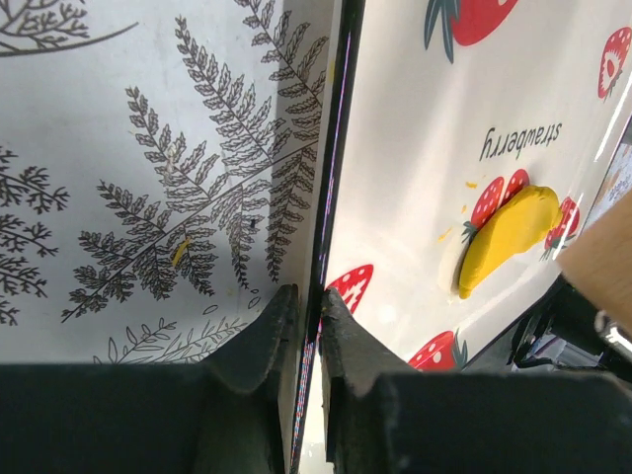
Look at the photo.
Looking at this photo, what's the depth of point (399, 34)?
13.3 centimeters
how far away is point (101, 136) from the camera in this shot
8.7 centimeters
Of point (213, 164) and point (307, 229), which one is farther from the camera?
point (307, 229)
